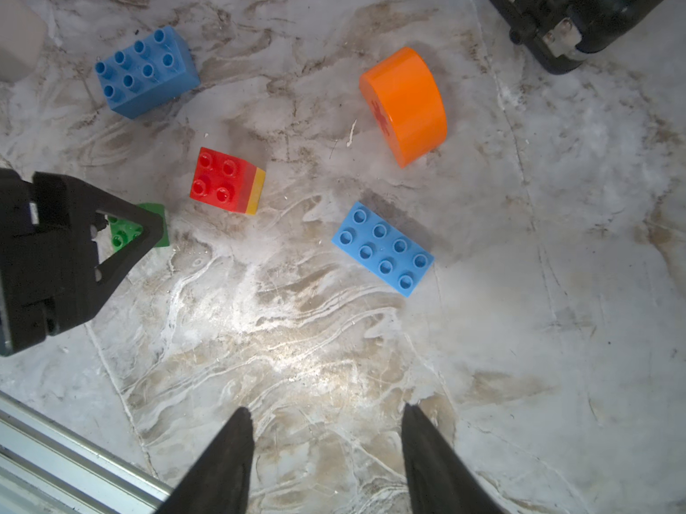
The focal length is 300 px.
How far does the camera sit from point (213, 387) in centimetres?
23.7

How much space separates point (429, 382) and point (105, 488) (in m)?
0.292

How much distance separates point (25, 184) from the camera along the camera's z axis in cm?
11.0

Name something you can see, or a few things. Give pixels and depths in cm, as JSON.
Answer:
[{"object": "orange half-round", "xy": [404, 104], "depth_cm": 17.6}, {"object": "blue brick", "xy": [382, 247], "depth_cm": 20.1}]

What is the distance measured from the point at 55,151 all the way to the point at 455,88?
0.314 metres

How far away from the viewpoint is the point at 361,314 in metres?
0.225

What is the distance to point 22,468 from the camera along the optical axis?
25.3 centimetres

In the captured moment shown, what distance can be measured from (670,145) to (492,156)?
0.362ft

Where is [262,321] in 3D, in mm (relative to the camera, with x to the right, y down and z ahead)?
(-64, 47, 230)

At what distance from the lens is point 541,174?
8.23 inches

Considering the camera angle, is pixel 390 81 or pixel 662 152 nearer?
pixel 390 81

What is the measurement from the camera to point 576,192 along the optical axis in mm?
209

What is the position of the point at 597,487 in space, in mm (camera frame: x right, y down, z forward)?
(183, 156, 224)

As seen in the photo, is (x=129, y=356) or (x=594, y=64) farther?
(x=129, y=356)

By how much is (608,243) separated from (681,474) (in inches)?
6.33

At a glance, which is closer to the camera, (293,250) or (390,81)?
(390,81)

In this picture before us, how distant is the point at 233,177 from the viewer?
0.599ft

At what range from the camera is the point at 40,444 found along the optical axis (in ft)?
0.822
